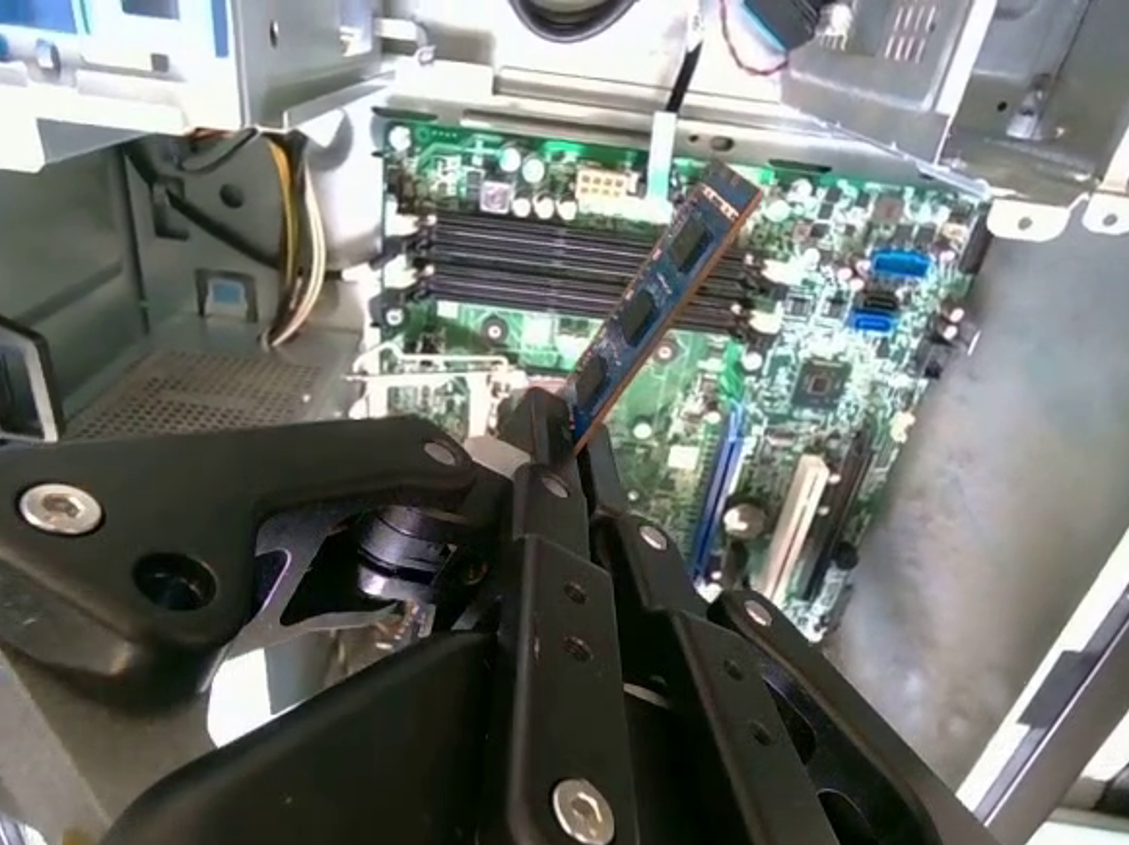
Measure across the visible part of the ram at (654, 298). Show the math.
Real size ~ 5.2 cm
Endpoints: (571, 419), (739, 176)
Apparent size = sqrt((739 - 571)**2 + (419 - 176)**2) = 295 px
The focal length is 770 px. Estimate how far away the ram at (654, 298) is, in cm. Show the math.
Distance from the camera = focal length * real size / apparent size = 770 * 5.2 / 295 = 13.6 cm
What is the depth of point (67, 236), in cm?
27.8
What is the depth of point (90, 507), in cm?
7.1
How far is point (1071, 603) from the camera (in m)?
0.250
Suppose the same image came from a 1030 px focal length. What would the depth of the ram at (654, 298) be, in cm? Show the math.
Distance from the camera = focal length * real size / apparent size = 1030 * 5.2 / 295 = 18.2 cm
